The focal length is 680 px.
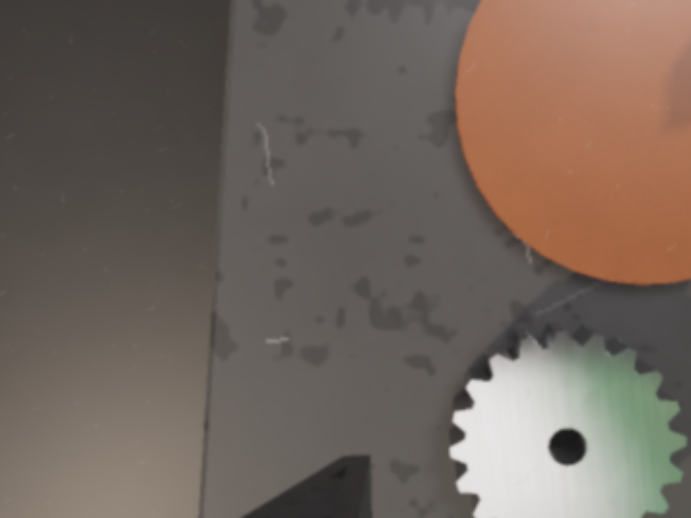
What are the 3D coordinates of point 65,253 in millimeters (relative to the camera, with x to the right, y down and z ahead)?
(-324, -7, 822)

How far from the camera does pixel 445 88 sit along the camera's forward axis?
0.170 meters

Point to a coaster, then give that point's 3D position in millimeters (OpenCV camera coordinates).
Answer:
(649, 92), at (74, -41, 160)

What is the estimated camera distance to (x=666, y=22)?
158 millimetres

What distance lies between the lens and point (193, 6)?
78.1cm

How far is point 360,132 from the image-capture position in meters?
0.173

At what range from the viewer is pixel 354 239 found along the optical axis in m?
0.175

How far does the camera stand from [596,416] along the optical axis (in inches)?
6.24

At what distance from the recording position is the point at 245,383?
0.182m

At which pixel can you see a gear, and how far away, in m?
(581, 470), 0.160 m

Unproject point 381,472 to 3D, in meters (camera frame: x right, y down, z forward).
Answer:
(0.010, 0.056, 0.179)

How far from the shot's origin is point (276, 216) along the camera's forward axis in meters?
0.177
